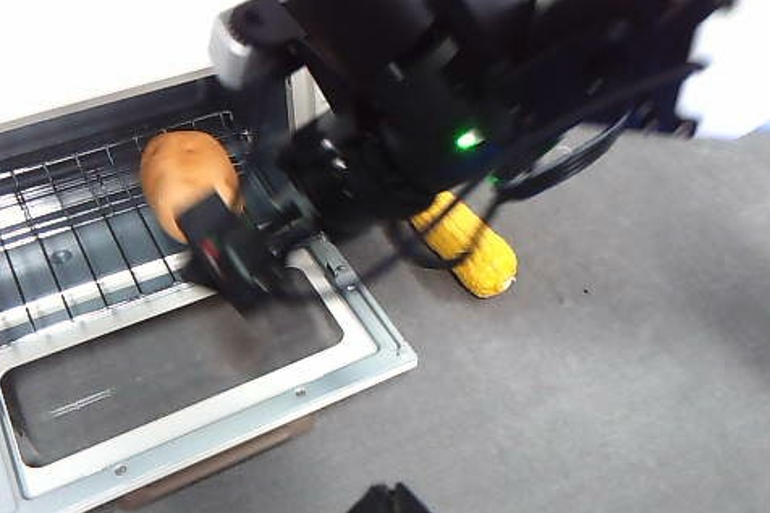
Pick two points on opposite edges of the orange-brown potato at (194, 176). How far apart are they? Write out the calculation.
Physical span ≈ 6.1 cm
Edges: (148, 201), (229, 158)
Apparent span = √((229 - 148)² + (201 - 158)²) = 92 px
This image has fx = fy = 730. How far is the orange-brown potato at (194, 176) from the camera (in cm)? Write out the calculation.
Depth = focal length · physical span / apparent span = 730 · 6.1 / 92 = 48.4 cm
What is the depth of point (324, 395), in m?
0.49
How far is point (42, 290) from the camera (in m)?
0.55
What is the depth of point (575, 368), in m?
0.56
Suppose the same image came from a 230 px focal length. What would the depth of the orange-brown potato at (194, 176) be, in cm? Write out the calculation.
Depth = focal length · physical span / apparent span = 230 · 6.1 / 92 = 15.2 cm
